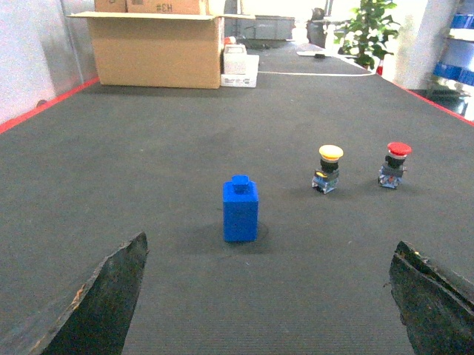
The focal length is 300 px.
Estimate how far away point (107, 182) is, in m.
0.55
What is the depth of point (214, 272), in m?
0.37
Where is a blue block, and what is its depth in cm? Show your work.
Position in the image: (239, 191)
Edges: (240, 175), (240, 241)
Span in pixels = 241 - 175 = 66 px
True span: about 9.3 cm
Distance from the camera = focal length * true span / span in pixels = 300 * 9.3 / 66 = 42.3 cm
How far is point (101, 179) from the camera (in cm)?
56.1
